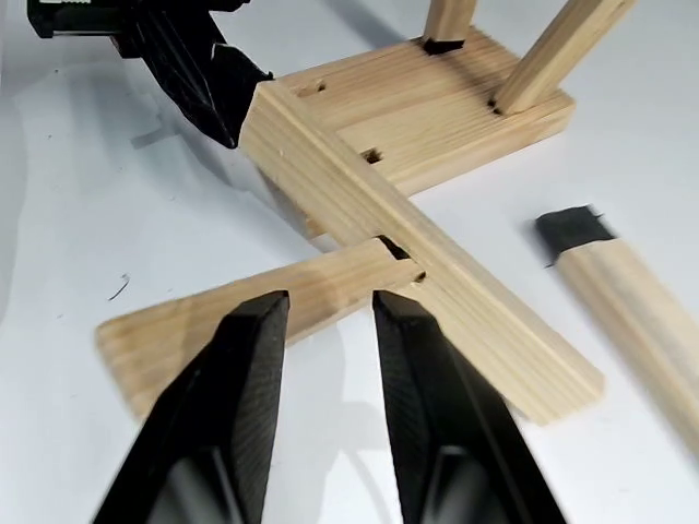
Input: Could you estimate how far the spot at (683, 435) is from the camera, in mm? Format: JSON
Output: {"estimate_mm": 161}
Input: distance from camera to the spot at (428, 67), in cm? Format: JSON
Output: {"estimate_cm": 28.0}
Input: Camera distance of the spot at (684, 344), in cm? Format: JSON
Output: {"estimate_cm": 17.6}
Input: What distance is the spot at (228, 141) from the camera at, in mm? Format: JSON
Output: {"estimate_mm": 178}
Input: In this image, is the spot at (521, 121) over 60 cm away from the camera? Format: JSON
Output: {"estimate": false}
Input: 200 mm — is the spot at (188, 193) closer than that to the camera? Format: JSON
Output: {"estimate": false}
